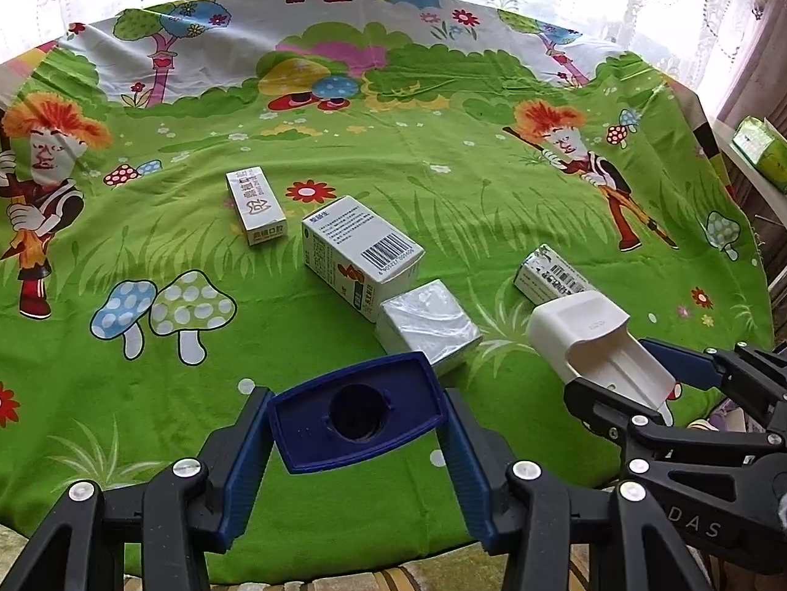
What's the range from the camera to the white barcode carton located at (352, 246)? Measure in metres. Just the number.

0.214

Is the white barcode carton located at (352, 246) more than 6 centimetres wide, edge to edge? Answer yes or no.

yes

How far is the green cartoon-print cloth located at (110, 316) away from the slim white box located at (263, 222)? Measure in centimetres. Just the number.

12.6

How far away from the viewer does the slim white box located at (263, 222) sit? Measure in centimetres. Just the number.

25.6

